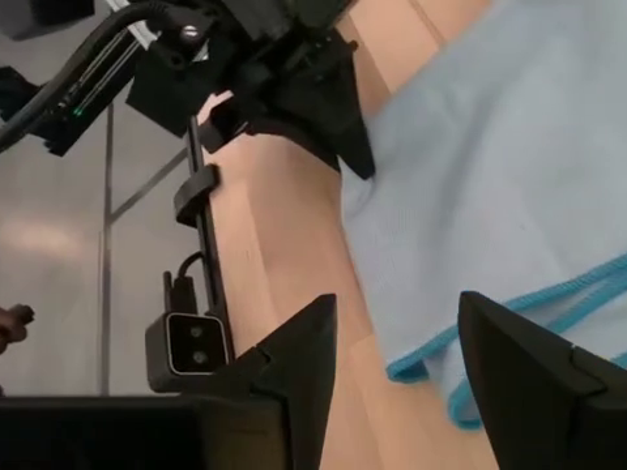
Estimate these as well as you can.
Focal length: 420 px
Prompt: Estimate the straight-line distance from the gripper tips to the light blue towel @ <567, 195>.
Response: Something like 14cm.

